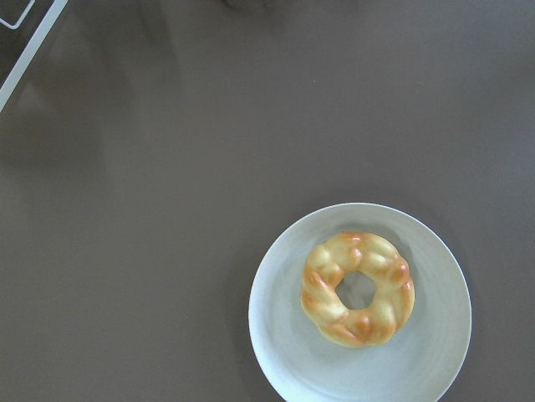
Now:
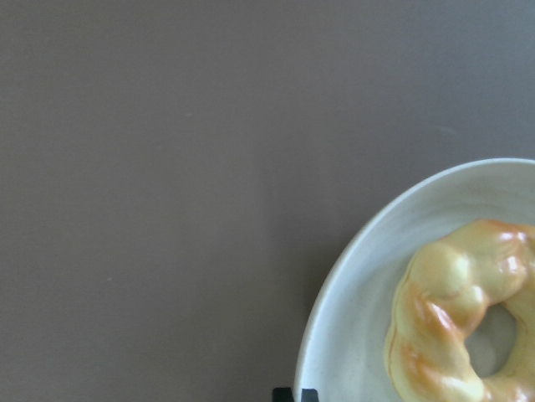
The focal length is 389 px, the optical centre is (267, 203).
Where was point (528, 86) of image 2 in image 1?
[359, 168]
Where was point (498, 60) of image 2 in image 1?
[344, 158]
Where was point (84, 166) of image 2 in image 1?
[163, 222]
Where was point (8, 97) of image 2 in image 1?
[129, 195]
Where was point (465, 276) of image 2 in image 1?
[327, 258]
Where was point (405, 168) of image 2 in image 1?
[304, 211]
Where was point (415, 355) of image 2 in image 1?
[308, 291]
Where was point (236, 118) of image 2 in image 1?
[227, 195]
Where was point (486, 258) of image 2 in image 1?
[337, 248]
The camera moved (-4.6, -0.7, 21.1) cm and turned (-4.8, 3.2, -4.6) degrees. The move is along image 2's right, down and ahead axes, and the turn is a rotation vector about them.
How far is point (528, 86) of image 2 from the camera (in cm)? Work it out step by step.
Match in image 1: (359, 168)
Lens distortion: small
With the camera's turn undone = (359, 168) rotated by (4.8, -3.2, 4.6) degrees = (341, 142)
Shift in x = 341 - 528 = -187 px
Pixels from centre = 341 - 267 = 74 px
Depth = (focal length × move right - pixels from centre × move ahead) / shift = (389 × (-4.6) - 74 × 21.1) / (-187) = (-1789.4 - 1561.4) / (-187) = -3350.8 / (-187) = 17.9 cm
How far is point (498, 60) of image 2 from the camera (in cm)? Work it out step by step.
Match in image 1: (344, 158)
Lens distortion: small
With the camera's turn undone = (344, 158) rotated by (4.8, -3.2, 4.6) degrees = (327, 131)
Shift in x = 327 - 498 = -171 px
Pixels from centre = 327 - 267 = 60 px
Depth = (focal length × move right - pixels from centre × move ahead) / shift = (389 × (-4.6) - 60 × 21.1) / (-171) = (-1789.4 - 1266) / (-171) = -3055.4 / (-171) = 17.9 cm
